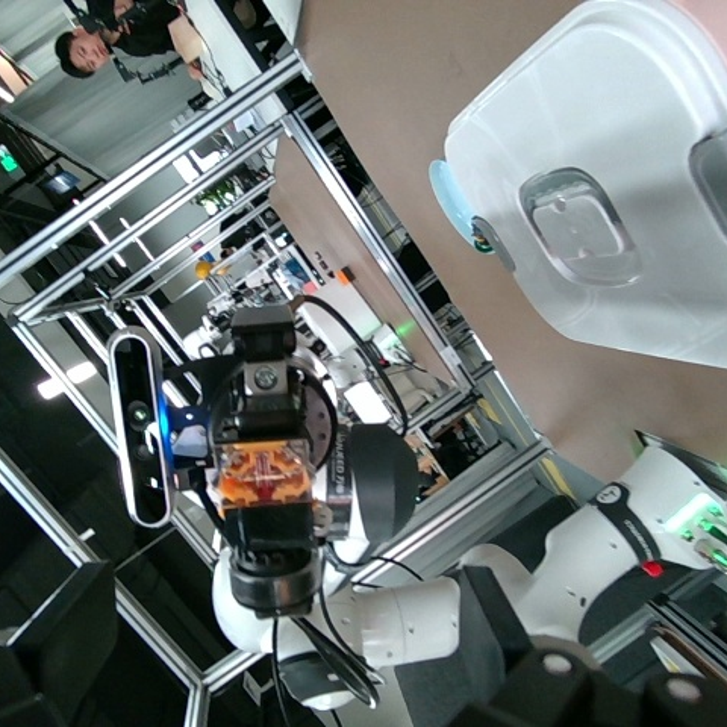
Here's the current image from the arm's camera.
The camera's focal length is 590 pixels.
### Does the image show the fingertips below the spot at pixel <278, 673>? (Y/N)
N.

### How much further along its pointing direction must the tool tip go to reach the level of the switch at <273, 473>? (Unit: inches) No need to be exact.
2 in forward.

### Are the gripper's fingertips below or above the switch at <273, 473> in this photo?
Below.

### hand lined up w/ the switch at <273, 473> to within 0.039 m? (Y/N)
Y

